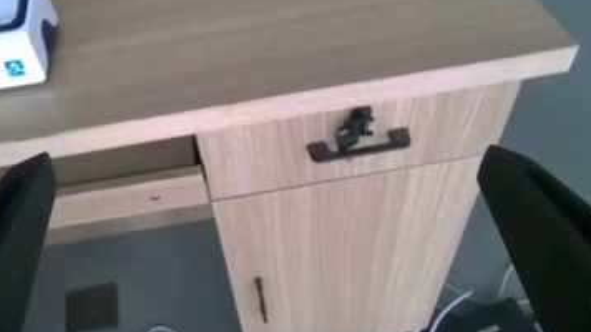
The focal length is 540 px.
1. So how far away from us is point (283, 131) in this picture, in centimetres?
55.3
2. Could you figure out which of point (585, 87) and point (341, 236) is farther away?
point (585, 87)
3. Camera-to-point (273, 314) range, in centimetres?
87.9
